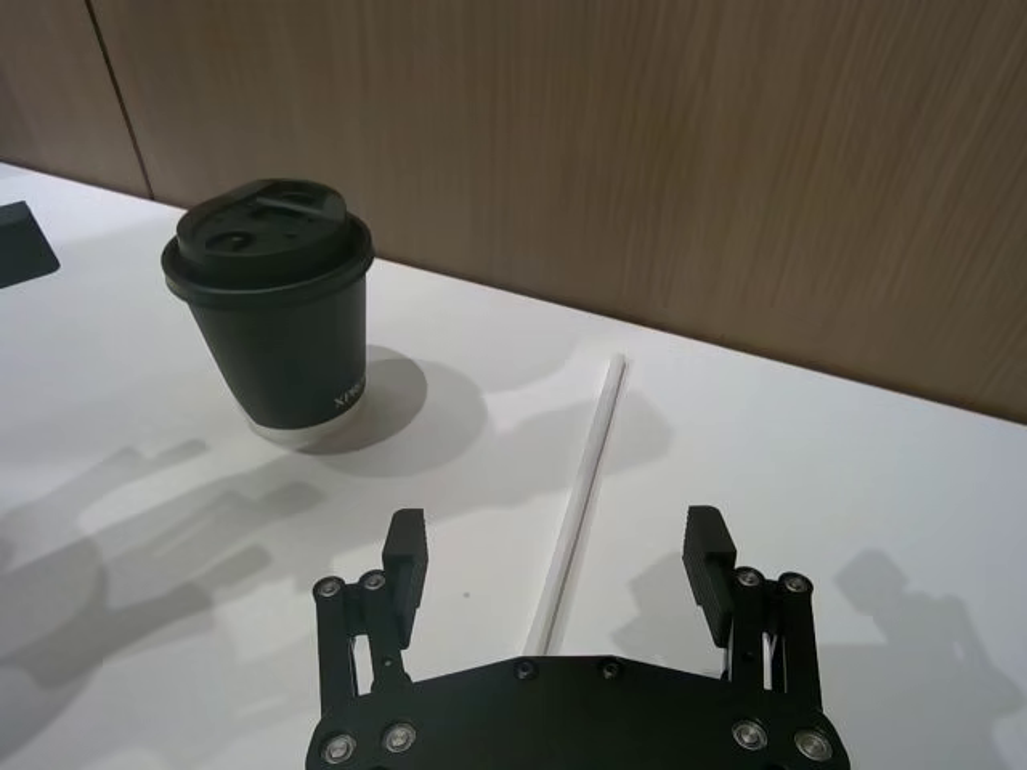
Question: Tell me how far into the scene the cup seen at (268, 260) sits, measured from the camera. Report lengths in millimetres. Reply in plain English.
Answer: The estimated depth of the cup seen at (268, 260) from the camera is 248 mm.

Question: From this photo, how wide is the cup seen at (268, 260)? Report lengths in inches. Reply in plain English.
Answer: Side to side, the width of the cup seen at (268, 260) is about 3.2 in.

